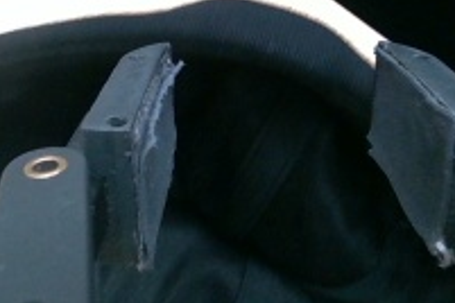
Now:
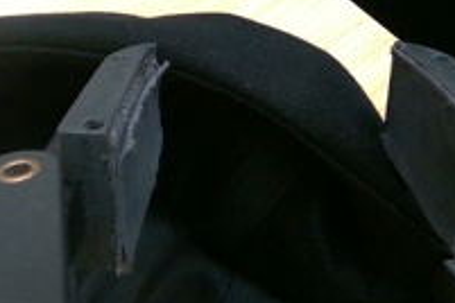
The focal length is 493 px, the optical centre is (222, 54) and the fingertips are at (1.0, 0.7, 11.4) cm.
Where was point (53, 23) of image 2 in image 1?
[68, 29]
